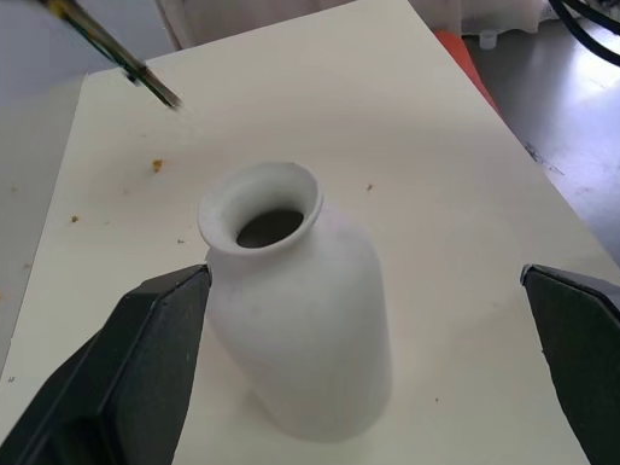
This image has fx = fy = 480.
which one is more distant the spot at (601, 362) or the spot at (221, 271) The farther one is the spot at (221, 271).
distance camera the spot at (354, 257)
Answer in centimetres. It's 17.4cm away.
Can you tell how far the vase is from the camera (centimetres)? 16.3cm.
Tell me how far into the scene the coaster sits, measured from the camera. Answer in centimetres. I can't spot any coaster.
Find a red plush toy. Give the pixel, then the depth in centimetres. No red plush toy in view, so I can't say.
